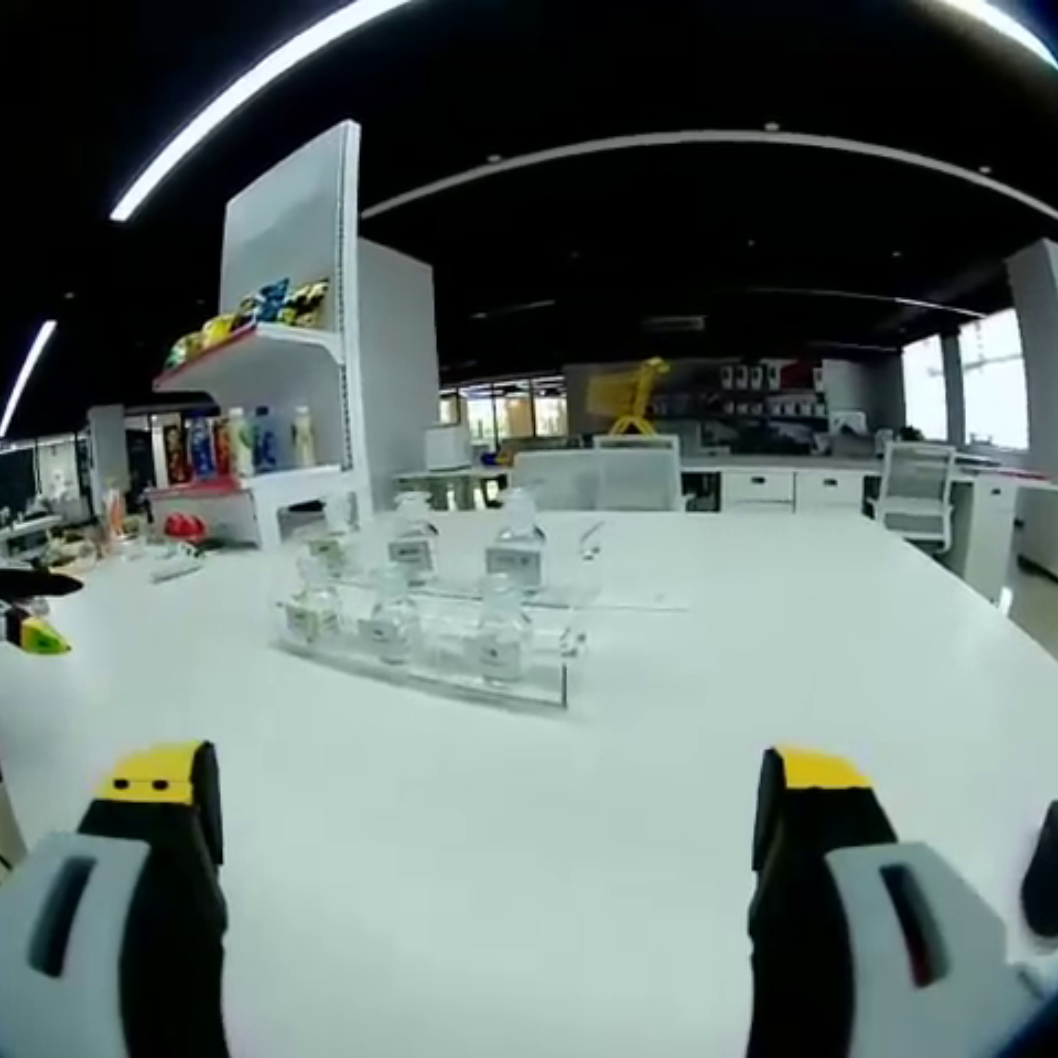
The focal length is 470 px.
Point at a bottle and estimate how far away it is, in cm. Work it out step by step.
Location: (501, 633)
Opposite edges: (493, 682), (512, 580)
Apparent span = √((512 - 493)² + (682 - 580)²) = 104 px
True span ≈ 8.4 cm
Distance = focal length × true span / apparent span = 470 × 8.4 / 104 = 38.0 cm
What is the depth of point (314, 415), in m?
1.265
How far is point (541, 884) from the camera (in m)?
0.179
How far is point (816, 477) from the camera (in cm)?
193.6
